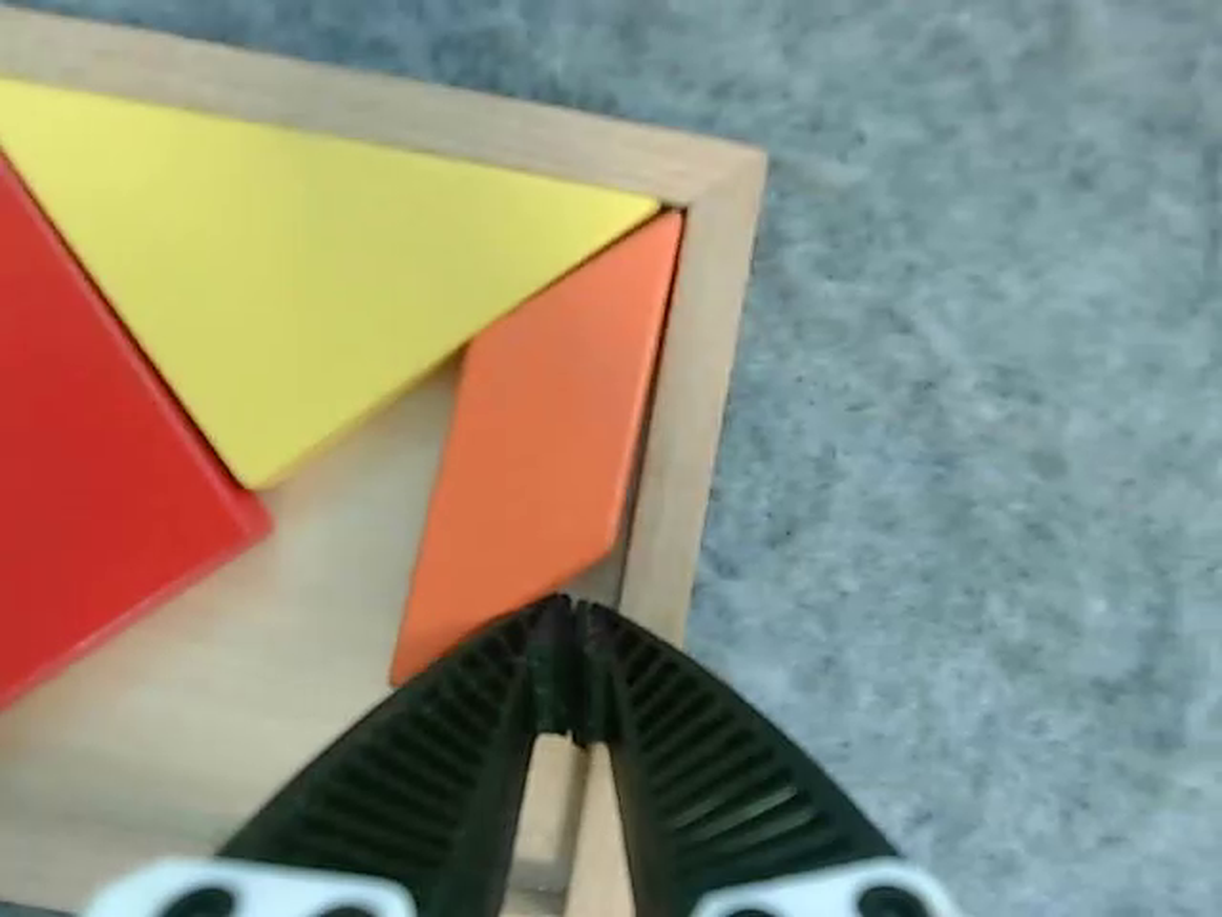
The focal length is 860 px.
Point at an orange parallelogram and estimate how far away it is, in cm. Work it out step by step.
Pixel: (547, 459)
Opposite edges: (450, 430), (631, 470)
Size in the image = sqrt((631 - 450)^2 + (470 - 430)^2) = 185 px
Actual size: about 2.5 cm
Distance = focal length * actual size / size in the image = 860 * 2.5 / 185 = 11.6 cm
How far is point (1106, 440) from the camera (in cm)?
12.9
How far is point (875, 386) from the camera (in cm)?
12.8
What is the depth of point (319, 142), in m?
0.116
